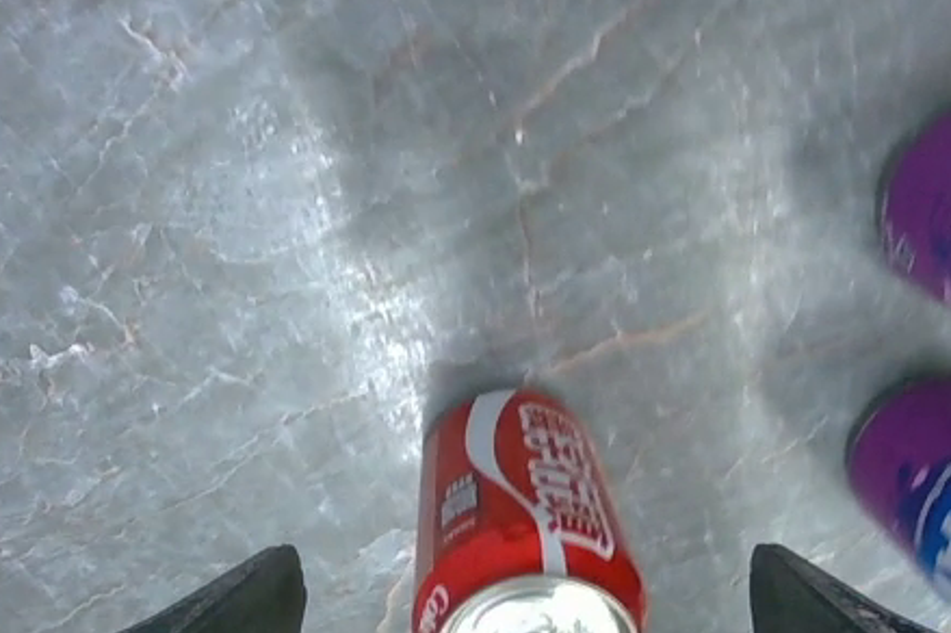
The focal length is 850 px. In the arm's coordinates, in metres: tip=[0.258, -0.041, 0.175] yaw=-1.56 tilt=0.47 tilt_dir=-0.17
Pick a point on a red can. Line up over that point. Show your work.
Red can: at (529, 610)
Spot straight below the gripper: (485, 316)
Error right in the image ≈ 0.005 m
Error up in the image ≈ -0.045 m
Image right, in the arm's axes = (cos(yaw), sin(yaw)) = (cos(-1.56), sin(-1.56)) = (0.011, -1.000)
Image up, in the arm's axes = (-sin(yaw), cos(yaw)) = (1.000, 0.011)
Move = error right × image right + error up × image up = 0.005 × (0.011, -1.000) + (-0.045) × (1.000, 0.011) = (-0.045, -0.005) m
Target = tip + move = (0.258, -0.041) + (-0.045, -0.005) = (0.213, -0.046) m
Length of the move = √((-0.045)² + (-0.005)²) = 0.045 m
Lined up before moving (within 0.02 m)? 0.045 ≥ 0.02, so no
